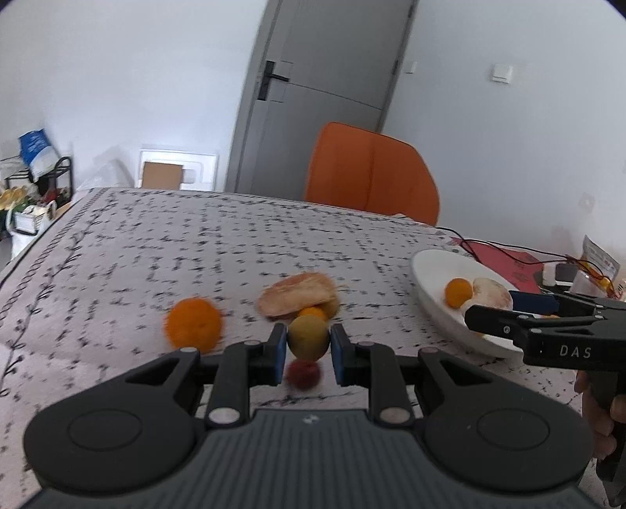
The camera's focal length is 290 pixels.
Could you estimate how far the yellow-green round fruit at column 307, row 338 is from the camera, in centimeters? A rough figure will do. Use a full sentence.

The camera is separated from the yellow-green round fruit at column 307, row 338 by 14 centimeters.

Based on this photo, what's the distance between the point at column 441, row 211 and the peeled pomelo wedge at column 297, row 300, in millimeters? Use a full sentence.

The Euclidean distance from the point at column 441, row 211 to the peeled pomelo wedge at column 297, row 300 measures 1185 millimeters.

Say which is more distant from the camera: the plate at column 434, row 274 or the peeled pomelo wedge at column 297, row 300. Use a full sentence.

Between the plate at column 434, row 274 and the peeled pomelo wedge at column 297, row 300, the more distant from the lens is the plate.

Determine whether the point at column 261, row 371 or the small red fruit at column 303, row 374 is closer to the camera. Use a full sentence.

For the point at column 261, row 371 versus the small red fruit at column 303, row 374, closer to the camera is the point at column 261, row 371.

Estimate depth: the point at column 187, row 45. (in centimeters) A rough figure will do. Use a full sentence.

The camera is separated from the point at column 187, row 45 by 113 centimeters.

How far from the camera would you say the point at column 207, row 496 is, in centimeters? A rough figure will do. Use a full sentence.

Looking through the camera, the point at column 207, row 496 is about 3 centimeters away.

